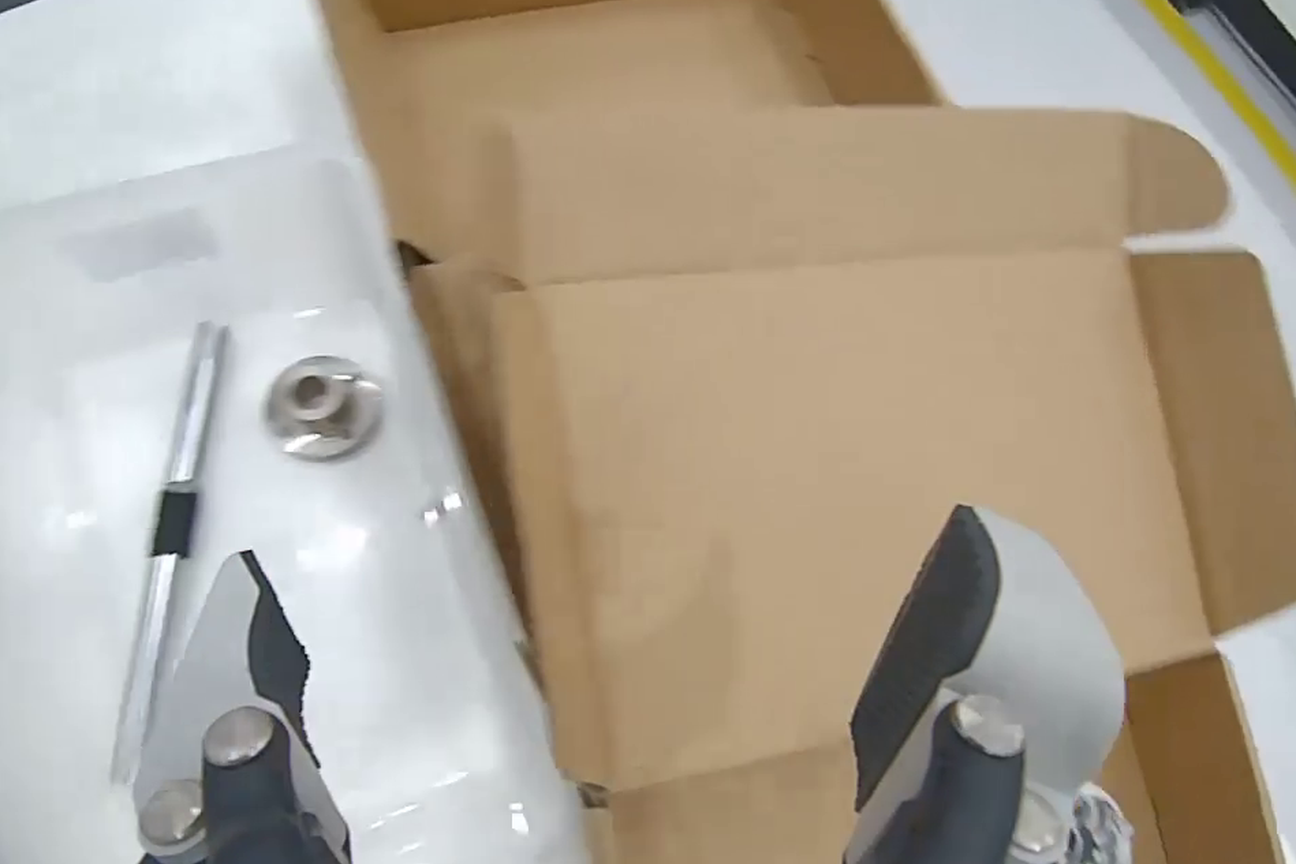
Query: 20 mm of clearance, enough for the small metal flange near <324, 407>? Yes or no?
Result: no
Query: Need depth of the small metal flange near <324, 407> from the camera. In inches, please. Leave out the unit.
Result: 12.7
